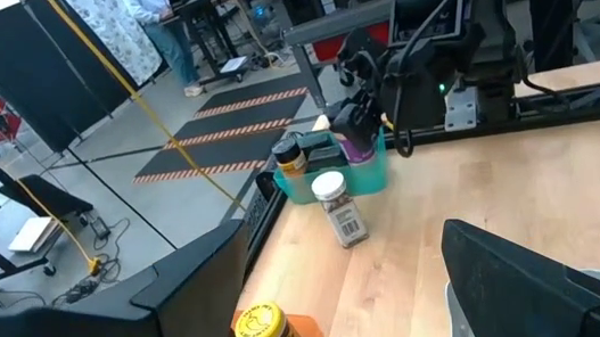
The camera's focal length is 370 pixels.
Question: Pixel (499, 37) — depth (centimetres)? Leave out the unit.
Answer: 49.4

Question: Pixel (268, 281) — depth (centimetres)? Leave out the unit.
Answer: 54.0

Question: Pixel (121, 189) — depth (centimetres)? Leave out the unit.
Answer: 322.0

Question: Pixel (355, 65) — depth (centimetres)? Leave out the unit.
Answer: 43.7

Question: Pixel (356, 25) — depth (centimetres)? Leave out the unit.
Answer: 214.2

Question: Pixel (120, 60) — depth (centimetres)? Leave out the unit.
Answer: 557.6

